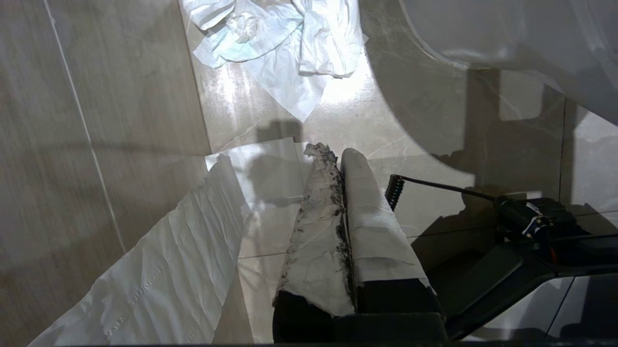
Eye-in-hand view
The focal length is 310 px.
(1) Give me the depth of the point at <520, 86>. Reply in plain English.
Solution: Approximately 54.1 cm.
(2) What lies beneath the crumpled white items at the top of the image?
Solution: The tiled floor
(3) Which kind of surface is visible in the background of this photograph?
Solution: A surface of large tiles
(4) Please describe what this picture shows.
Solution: Two worn, pale-covered gripper fingers extend over a tiled surface on which crumpled white items and a quilted white sheet lie, with a translucent object at the upper right and black equipment at the lower right.
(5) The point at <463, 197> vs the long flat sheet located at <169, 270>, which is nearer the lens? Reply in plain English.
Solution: The long flat sheet located at <169, 270>, I think.
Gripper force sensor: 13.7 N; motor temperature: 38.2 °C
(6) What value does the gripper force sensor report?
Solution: The gripper force sensor reports 13.7 N.
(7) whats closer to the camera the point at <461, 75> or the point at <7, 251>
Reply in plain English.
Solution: Should be the point at <7, 251>.
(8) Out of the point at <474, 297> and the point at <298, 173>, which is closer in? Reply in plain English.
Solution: That would be the point at <474, 297>.
